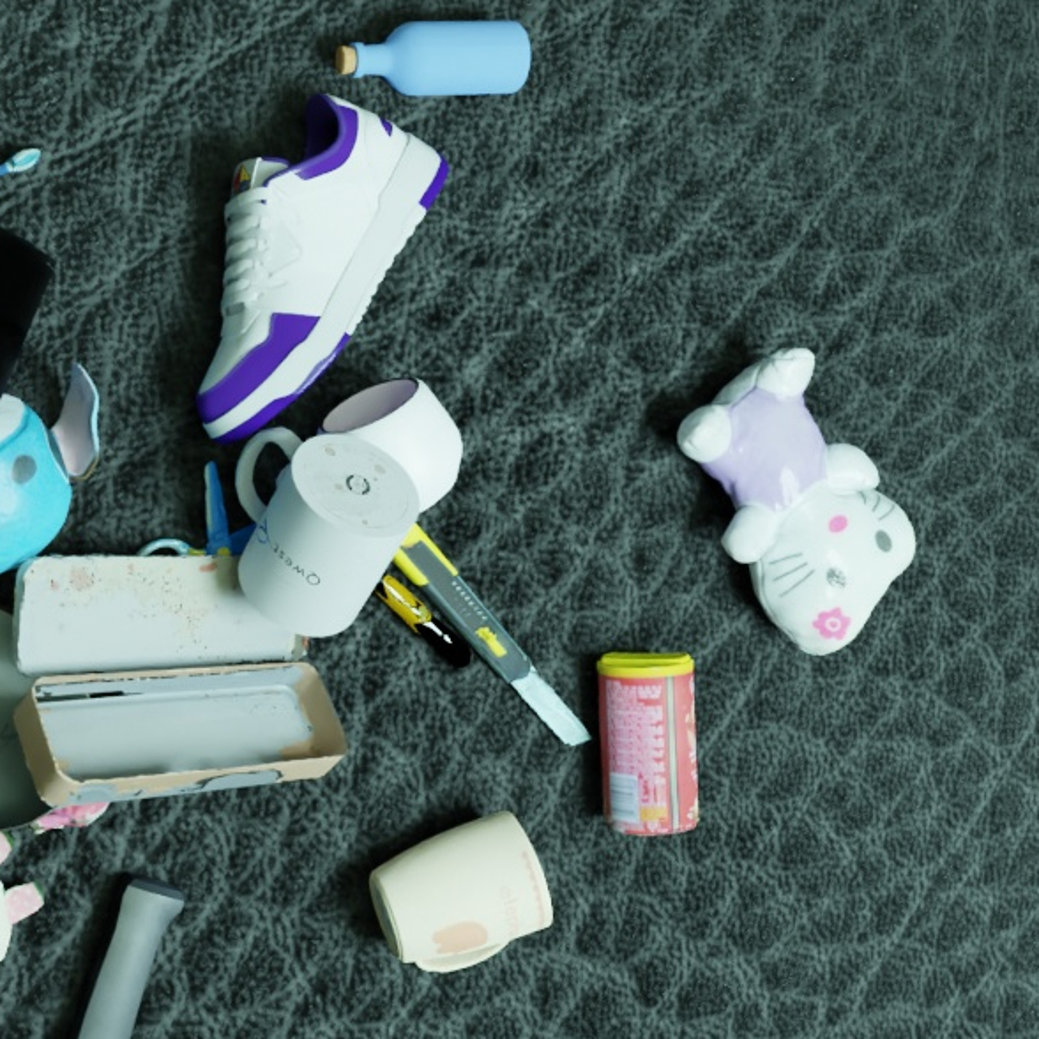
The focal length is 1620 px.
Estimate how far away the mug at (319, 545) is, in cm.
100.9
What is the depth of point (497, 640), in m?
1.121
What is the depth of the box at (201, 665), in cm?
100.3
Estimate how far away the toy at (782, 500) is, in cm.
118.0
